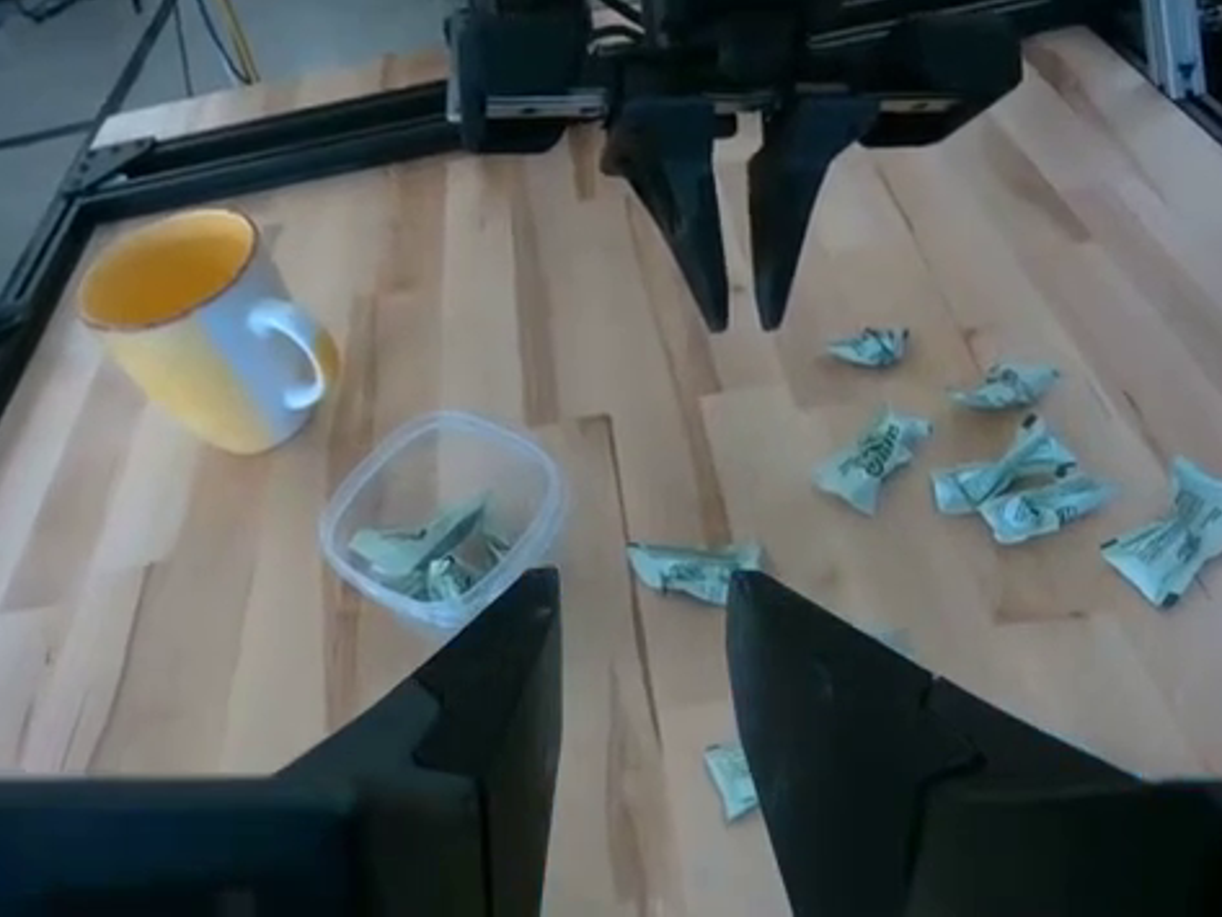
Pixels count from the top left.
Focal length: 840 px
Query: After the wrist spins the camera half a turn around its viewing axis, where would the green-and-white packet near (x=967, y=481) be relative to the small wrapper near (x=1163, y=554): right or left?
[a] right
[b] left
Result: a
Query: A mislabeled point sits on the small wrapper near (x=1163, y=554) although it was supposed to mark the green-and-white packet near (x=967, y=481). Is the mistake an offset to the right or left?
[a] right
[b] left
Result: a
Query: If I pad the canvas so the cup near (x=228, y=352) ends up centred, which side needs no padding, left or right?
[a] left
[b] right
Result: b
